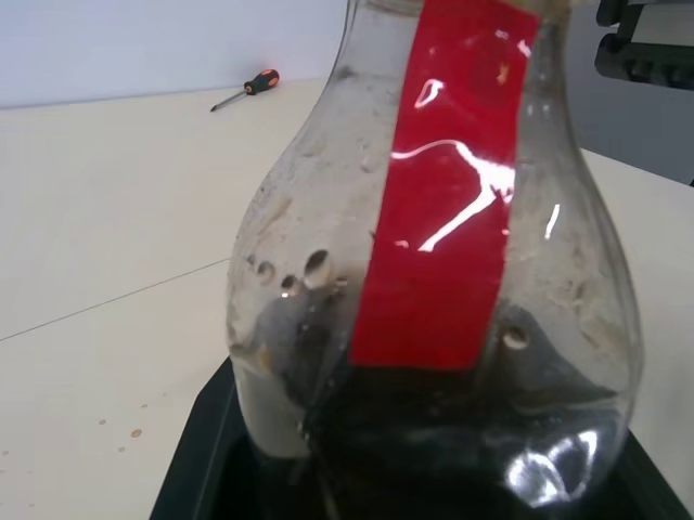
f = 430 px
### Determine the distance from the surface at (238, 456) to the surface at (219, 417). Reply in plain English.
Between the surface at (238, 456) and the surface at (219, 417), the distance is 0.008 metres.

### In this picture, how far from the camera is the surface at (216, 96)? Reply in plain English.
The photo places the surface at (216, 96) at a depth of 0.612 metres.

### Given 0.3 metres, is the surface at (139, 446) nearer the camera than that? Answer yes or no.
Yes.

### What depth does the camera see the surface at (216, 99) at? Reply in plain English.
In camera coordinates, the surface at (216, 99) has a depth of 0.603 metres.

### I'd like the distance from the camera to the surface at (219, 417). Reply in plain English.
Along the camera's viewing axis, the surface at (219, 417) is 0.070 metres out.

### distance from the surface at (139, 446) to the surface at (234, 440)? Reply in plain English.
The distance from the surface at (139, 446) to the surface at (234, 440) is 0.159 metres.

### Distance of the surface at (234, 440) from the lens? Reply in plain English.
The photo places the surface at (234, 440) at a depth of 0.067 metres.

